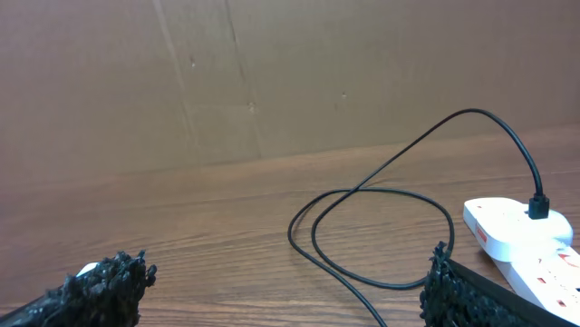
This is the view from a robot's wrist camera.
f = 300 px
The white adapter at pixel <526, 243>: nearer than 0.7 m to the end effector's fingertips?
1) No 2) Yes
2) Yes
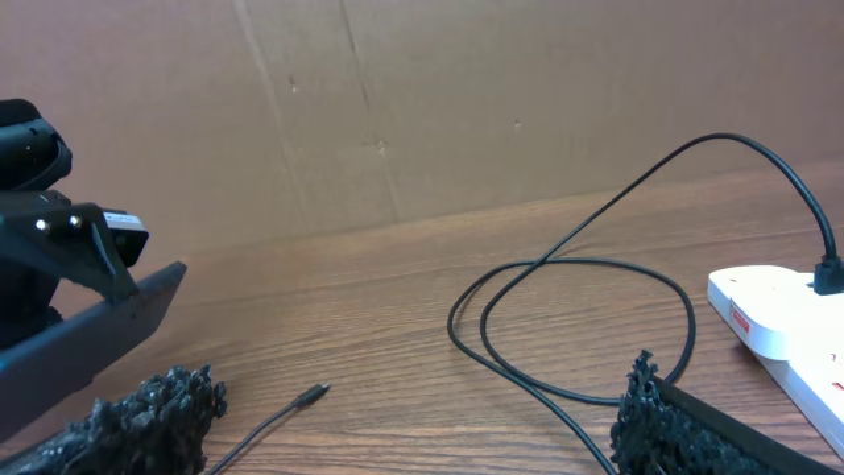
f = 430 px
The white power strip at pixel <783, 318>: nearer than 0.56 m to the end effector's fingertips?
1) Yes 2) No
1) Yes
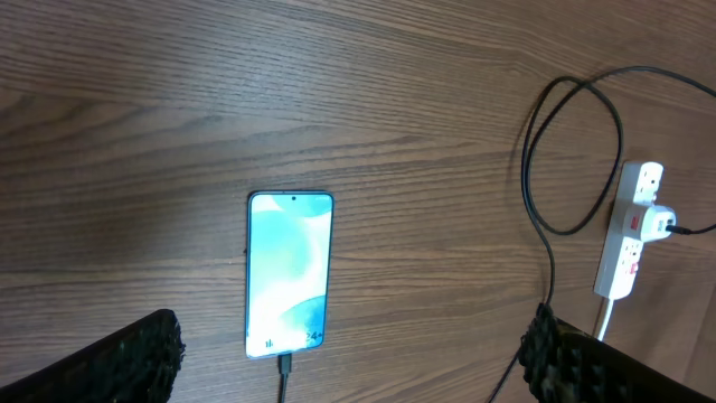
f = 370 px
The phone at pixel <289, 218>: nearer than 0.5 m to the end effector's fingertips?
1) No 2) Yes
2) Yes
